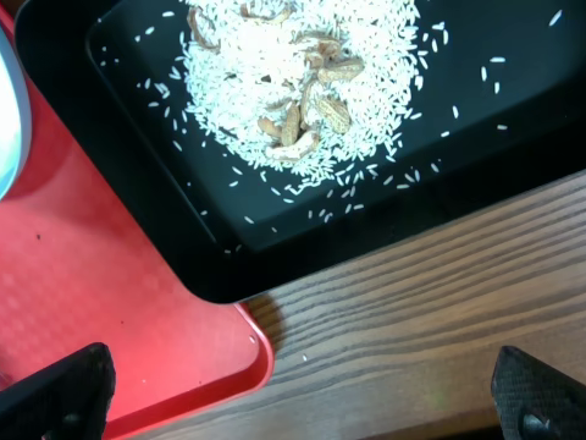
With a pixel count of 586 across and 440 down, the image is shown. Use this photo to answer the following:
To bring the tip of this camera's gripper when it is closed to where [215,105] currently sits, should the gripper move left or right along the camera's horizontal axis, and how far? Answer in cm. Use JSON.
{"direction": "left", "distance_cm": 4.7}

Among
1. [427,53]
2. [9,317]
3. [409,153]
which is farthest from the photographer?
[9,317]

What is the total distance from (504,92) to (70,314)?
0.354 metres

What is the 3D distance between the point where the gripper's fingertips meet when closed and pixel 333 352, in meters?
0.218

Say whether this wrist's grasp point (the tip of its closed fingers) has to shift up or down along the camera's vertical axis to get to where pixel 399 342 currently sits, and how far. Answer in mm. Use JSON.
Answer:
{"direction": "down", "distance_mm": 54}

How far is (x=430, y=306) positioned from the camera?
266 mm

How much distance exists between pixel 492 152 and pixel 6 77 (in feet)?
0.926

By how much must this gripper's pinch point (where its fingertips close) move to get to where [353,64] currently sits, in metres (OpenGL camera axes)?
(0.029, 0.113, -0.105)

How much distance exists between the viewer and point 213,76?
22.1cm

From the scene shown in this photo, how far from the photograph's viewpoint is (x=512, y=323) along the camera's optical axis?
26.0 cm

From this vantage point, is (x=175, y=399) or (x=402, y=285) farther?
(x=175, y=399)

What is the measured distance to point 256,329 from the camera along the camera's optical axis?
0.280m

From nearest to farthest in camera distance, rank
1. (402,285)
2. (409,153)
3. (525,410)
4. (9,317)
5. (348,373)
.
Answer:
1. (525,410)
2. (409,153)
3. (402,285)
4. (348,373)
5. (9,317)

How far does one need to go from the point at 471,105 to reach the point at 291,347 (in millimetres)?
211

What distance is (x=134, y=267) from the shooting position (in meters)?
0.297

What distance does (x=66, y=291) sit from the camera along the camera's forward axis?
32.1 centimetres

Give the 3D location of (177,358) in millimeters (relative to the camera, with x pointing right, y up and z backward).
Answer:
(-96, -115, -331)

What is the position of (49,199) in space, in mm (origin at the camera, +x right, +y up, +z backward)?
(-173, 14, -284)

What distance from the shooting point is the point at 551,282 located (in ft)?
0.794

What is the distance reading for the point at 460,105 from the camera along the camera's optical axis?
0.674ft

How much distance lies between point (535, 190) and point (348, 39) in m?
0.116

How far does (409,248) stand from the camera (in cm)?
25.0

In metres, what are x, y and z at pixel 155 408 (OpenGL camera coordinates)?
(-0.125, -0.172, -0.362)

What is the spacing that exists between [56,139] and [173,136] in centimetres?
8.4

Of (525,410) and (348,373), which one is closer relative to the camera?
(525,410)

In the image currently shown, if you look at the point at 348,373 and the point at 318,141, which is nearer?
the point at 318,141

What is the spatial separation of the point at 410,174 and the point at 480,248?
0.067 m
